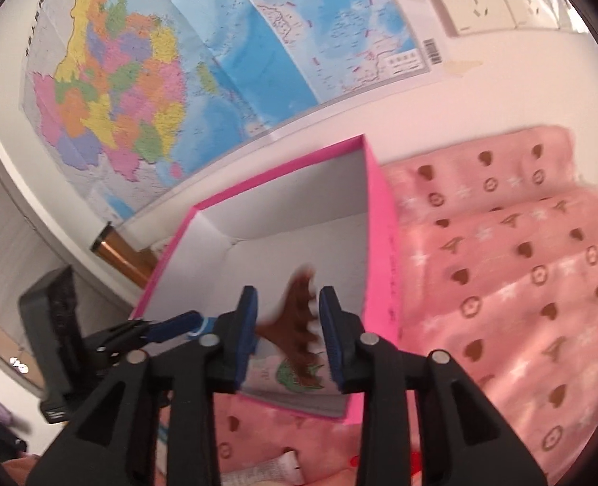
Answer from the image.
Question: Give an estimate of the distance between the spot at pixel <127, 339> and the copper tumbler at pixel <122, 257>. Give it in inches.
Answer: 15 in

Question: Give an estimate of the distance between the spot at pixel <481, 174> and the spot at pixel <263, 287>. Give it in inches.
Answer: 12 in

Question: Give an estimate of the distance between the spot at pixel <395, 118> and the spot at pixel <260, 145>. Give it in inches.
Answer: 7 in

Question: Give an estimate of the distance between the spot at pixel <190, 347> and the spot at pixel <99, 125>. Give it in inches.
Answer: 20 in

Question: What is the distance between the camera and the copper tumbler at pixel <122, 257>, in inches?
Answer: 18 in

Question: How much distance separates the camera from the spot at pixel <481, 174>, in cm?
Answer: 21 cm

